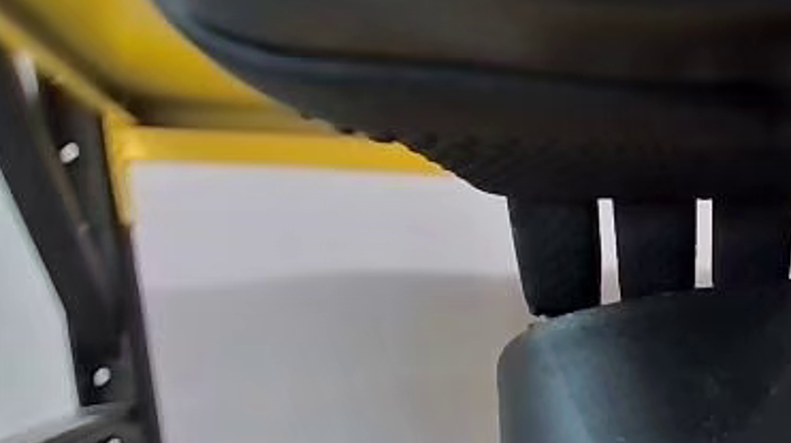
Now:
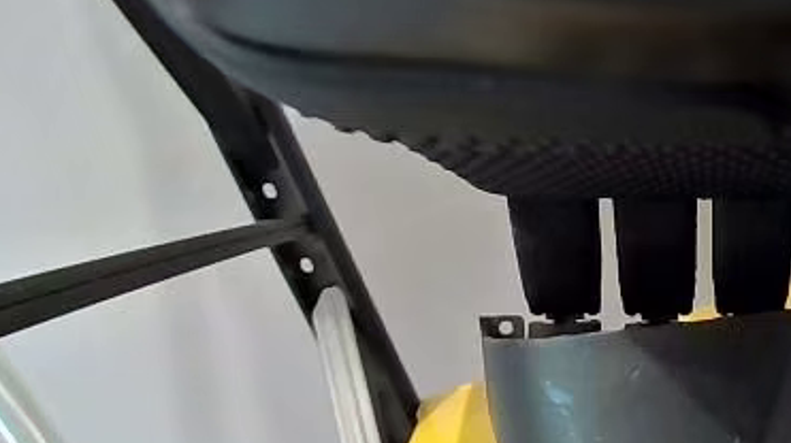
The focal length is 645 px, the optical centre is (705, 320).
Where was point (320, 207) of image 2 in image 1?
[149, 400]
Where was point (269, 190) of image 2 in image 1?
[102, 375]
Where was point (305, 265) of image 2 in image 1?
out of view
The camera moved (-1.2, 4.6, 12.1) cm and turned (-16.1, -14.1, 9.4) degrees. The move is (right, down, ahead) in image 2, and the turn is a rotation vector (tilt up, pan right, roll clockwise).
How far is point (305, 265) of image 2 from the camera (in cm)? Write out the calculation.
Match in image 1: out of view, so can't triangulate
Estimated depth ≈ 48.9 cm
